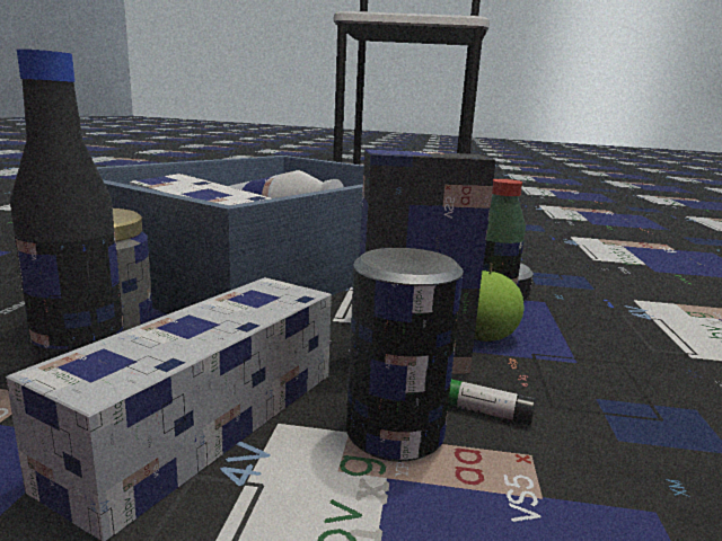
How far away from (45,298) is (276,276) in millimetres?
209

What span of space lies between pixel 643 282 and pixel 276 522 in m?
0.627

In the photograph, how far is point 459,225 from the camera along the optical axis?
1.311 feet

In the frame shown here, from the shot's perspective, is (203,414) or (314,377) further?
(314,377)

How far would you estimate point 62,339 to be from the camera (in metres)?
0.362

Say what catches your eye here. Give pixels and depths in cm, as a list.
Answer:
- bottle (62, 218): 34.0 cm
- box (164, 400): 27.5 cm
- can (402, 351): 30.0 cm

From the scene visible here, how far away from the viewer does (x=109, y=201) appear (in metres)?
0.369

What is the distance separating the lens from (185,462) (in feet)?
0.977

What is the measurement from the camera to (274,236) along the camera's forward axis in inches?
19.85

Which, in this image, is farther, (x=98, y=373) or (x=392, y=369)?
(x=392, y=369)

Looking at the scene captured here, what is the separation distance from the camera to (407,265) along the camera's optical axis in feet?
1.008

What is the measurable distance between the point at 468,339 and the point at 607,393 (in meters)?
0.118

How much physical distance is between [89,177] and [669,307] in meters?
0.621

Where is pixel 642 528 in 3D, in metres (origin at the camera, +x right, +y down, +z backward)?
(0.152, 0.139, -0.282)

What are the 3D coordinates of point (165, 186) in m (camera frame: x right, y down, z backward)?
(-0.235, -0.101, -0.638)

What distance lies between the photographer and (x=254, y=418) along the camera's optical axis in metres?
0.347

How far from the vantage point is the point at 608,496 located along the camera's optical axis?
0.304 metres

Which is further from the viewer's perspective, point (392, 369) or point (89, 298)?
point (89, 298)
